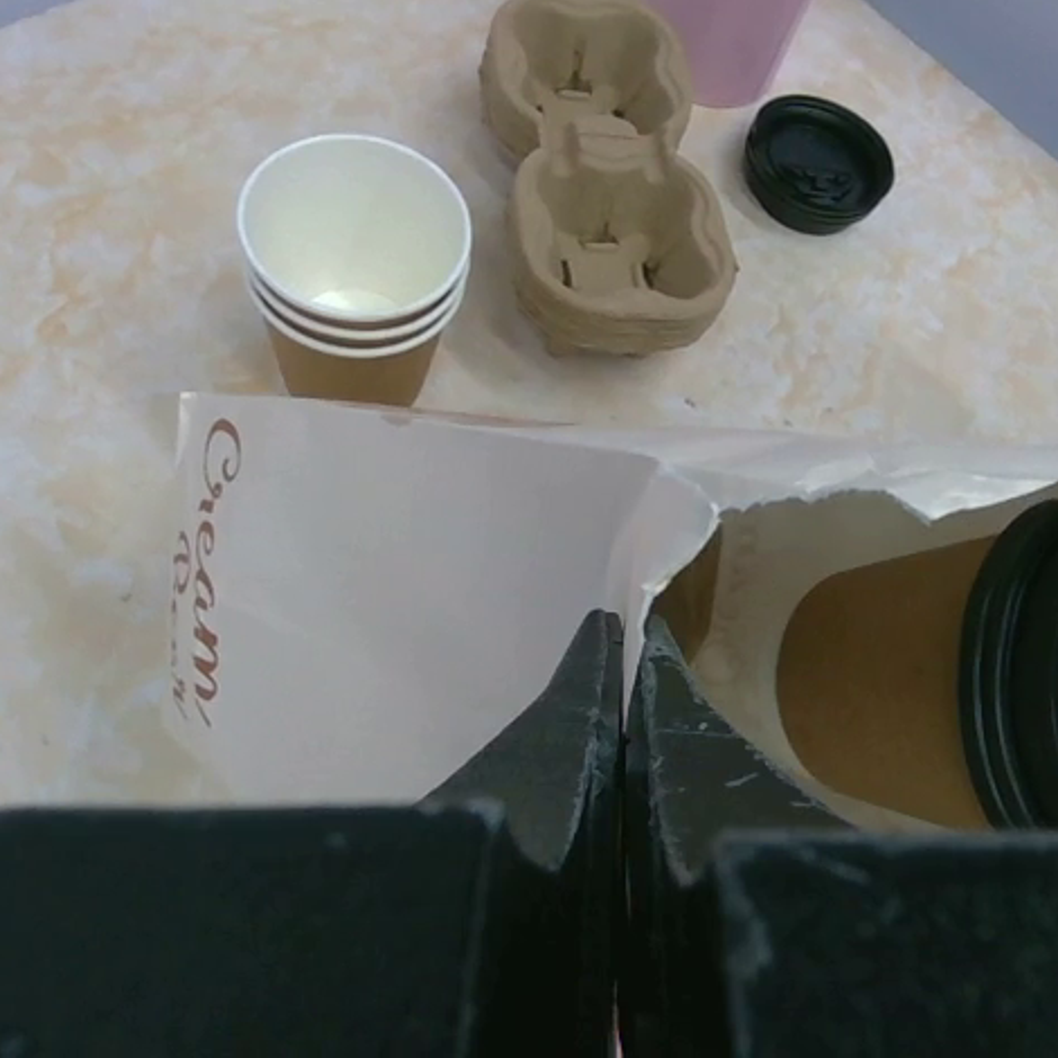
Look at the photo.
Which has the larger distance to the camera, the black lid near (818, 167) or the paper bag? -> the black lid
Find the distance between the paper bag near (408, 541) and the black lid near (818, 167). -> 49.1 centimeters
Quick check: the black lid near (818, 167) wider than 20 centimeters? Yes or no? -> no
